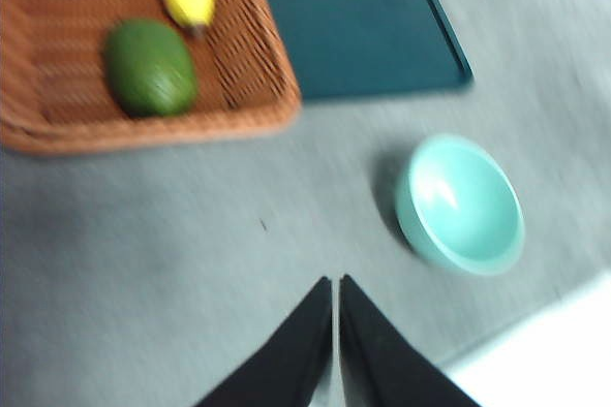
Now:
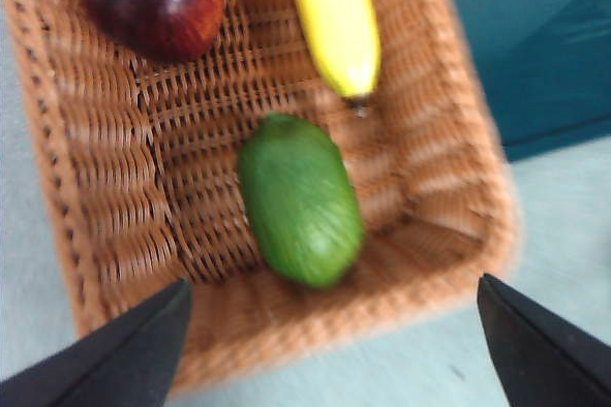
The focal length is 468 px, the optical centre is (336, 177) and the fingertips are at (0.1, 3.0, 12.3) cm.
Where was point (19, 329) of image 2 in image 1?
out of view
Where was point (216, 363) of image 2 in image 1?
[79, 133]
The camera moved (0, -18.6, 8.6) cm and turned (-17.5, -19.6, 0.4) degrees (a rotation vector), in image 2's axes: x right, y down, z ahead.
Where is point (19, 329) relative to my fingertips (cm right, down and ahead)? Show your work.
Same point in image 1: out of view, so can't triangulate
Depth by eye ≈ 24.3 cm
Right of the camera = (x − centre x) × depth ÷ focal length = (19 − 336) × 24.3 ÷ 468 = -16.5 cm
Down from the camera = (y − centre y) × depth ÷ focal length = (329 − 177) × 24.3 ÷ 468 = 7.9 cm
From the fingertips = (right, down, depth) − fingertips = (-16.5, 7.9, 24.3) − (0.1, 3.0, 12.3) = (-16.6, 4.9, 12.0) cm
Would the fingertips close on that exact spot? no
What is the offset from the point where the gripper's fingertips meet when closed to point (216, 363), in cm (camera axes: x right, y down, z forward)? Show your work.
Same point in image 1: (79, 133)
Lens distortion: small
Corrected for the turn = (79, 133) rotated by (17.5, 19.6, -0.4) degrees = (250, -6)
Shift in y = -6 − 363 = -369 px
Pixels from centre = -6 − 177 = -183 px
Depth = (focal length × move down − pixels from centre × move ahead) ÷ shift = (468 × (-18.6) − (-183) × 8.6) ÷ (-369) = (-8704.8 − (-1573.8)) ÷ (-369) = -7131 ÷ (-369) = 19.3 cm
Right of the camera = (x − centre x) × depth ÷ focal length = (216 − 336) × 19.3 ÷ 468 = -4.9 cm
Down from the camera = (y − centre y) × depth ÷ focal length = (363 − 177) × 19.3 ÷ 468 = 7.7 cm
From the fingertips = (right, down, depth) − fingertips = (-4.9, 7.7, 19.3) − (0.1, 3.0, 12.3) = (-5.0, 4.7, 7.0) cm
Would the fingertips close on that exact spot? no
